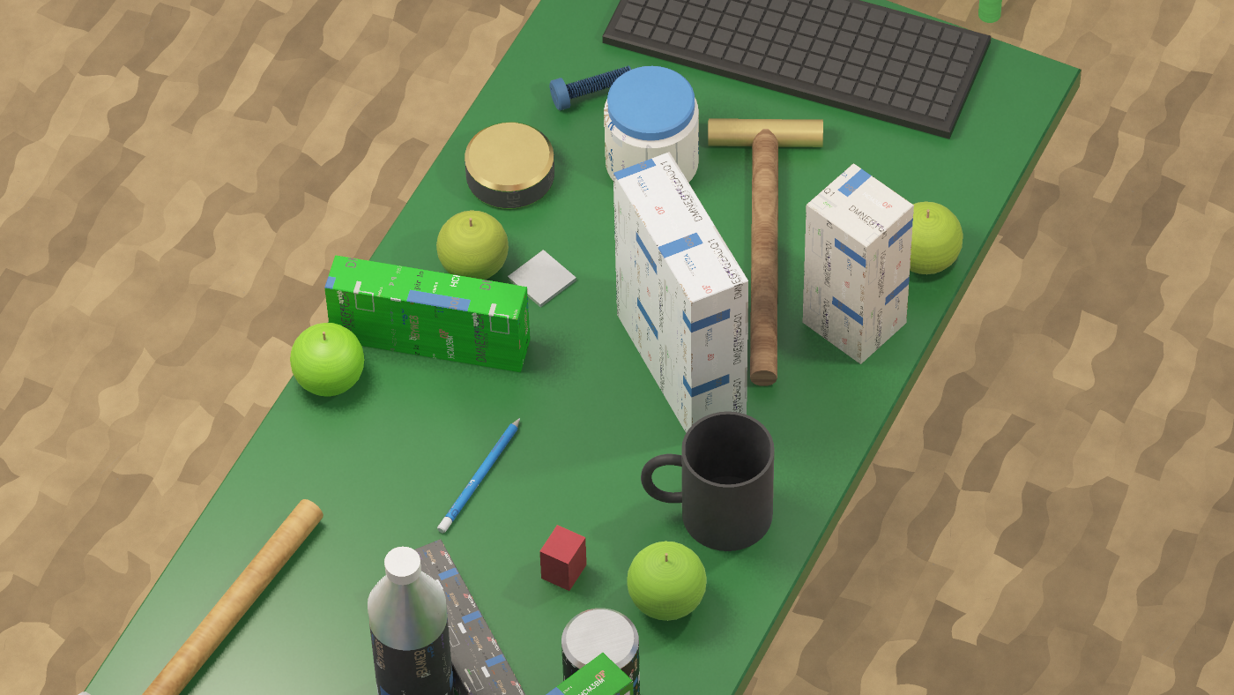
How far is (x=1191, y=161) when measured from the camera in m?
5.10

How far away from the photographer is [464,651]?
3694 millimetres

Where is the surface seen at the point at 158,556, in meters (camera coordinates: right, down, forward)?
(-0.519, 0.237, 4.785)

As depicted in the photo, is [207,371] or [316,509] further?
[207,371]

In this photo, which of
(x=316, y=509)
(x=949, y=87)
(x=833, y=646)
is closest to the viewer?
(x=316, y=509)

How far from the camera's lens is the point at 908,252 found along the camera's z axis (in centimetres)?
385.3

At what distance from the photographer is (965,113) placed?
4093 mm

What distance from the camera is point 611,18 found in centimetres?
415.5

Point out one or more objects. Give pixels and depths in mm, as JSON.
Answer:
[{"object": "pen", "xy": [478, 477], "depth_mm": 3838}]

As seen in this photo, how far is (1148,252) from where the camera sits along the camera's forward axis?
5.02 m

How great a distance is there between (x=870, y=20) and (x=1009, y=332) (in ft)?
2.92

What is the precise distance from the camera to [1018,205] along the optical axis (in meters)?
5.06

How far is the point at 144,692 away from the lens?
3.69m

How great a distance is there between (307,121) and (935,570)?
991mm

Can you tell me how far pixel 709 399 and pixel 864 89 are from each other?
0.43m

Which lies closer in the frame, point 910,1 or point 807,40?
point 807,40

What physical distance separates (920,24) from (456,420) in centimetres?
63.9

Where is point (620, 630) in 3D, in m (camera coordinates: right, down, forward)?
(0.003, 0.241, 3.604)
